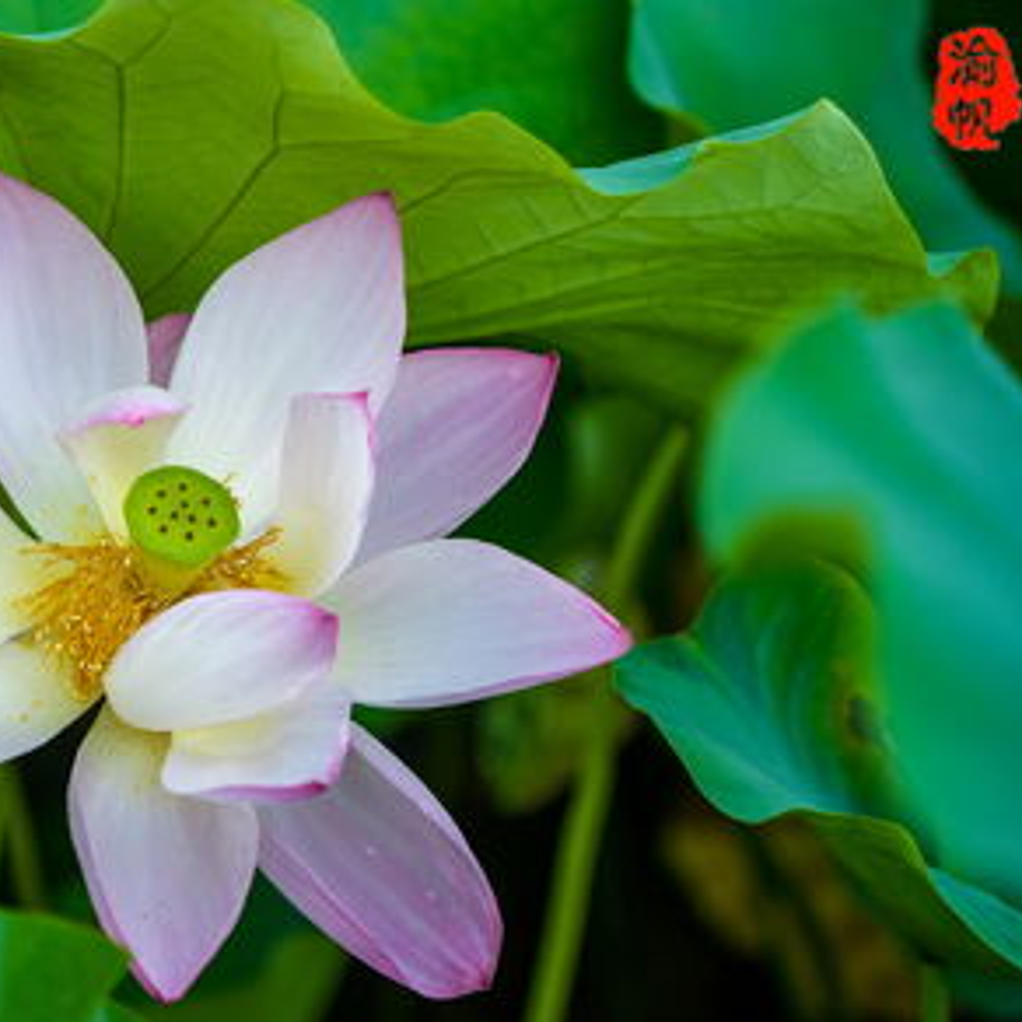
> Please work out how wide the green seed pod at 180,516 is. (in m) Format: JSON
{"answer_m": 0.026}
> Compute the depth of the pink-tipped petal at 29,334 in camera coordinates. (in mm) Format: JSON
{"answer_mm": 721}
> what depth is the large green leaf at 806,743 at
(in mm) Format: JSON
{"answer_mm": 805}
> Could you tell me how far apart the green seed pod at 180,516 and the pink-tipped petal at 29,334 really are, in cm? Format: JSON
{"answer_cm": 5.3}
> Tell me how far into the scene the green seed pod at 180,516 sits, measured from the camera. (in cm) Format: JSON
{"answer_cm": 71.4}
